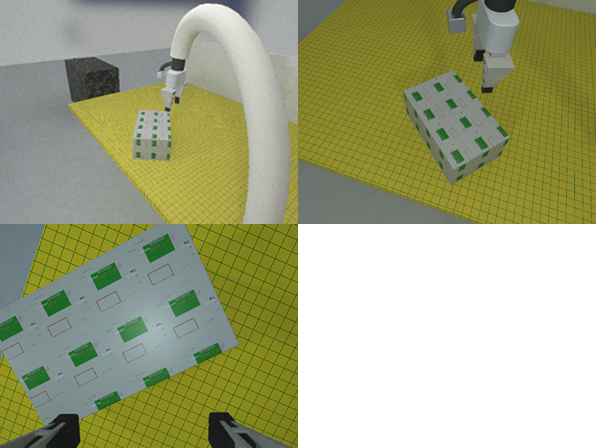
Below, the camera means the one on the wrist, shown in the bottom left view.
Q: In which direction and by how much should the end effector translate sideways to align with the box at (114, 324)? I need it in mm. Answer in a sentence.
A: Measured left/right from the fingertips, the box at (114, 324) sits 29 mm to the left.
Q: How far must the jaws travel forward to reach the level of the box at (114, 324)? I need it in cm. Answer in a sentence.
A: Along where the gripper points, the separation between its tips and the box at (114, 324) is 7 cm.
